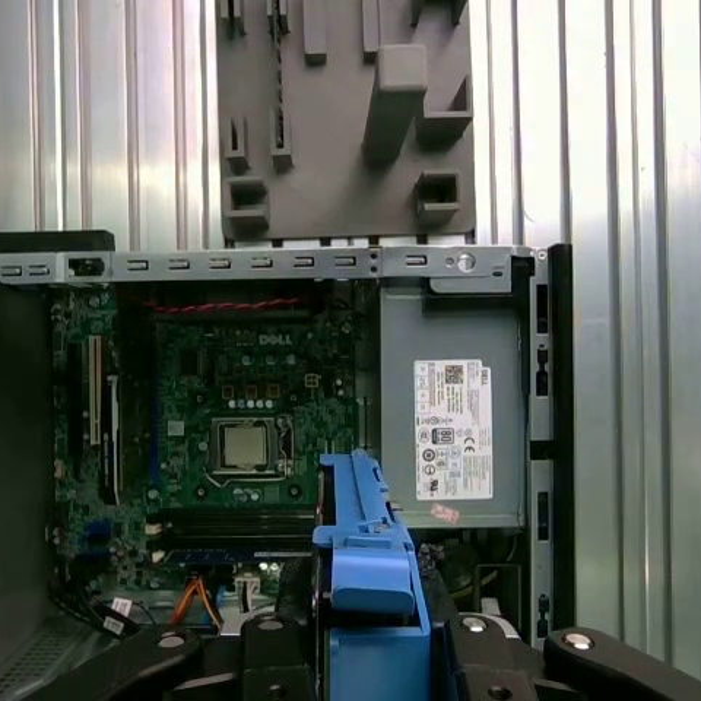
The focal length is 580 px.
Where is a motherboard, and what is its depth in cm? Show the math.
Pixel: (200, 408)
Edge pixels: (54, 438), (360, 434)
Size in the image = √((360 - 54)² + (438 - 434)²) = 306 px
Real size ≈ 24.6 cm
Depth = focal length × real size / size in the image = 580 × 24.6 / 306 = 46.6 cm
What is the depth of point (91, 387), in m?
0.450
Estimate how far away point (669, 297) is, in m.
0.474
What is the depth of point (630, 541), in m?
0.476
